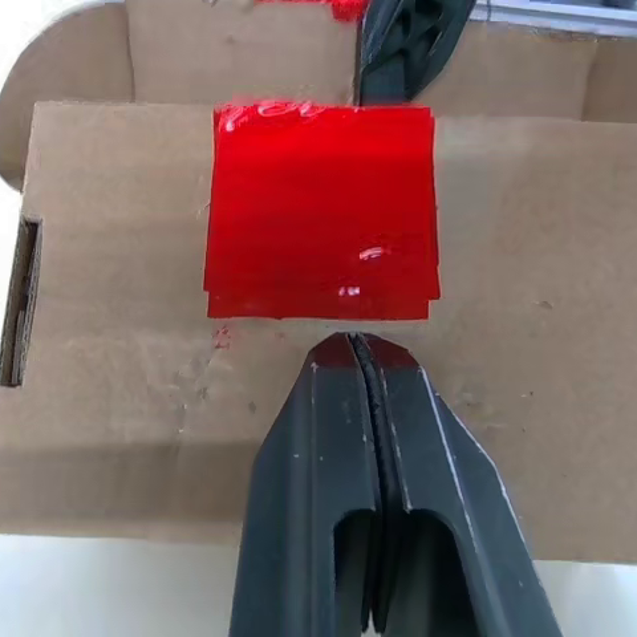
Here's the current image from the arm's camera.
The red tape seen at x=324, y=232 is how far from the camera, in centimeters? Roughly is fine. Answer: Close to 10cm.
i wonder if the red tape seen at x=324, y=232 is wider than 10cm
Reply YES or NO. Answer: NO
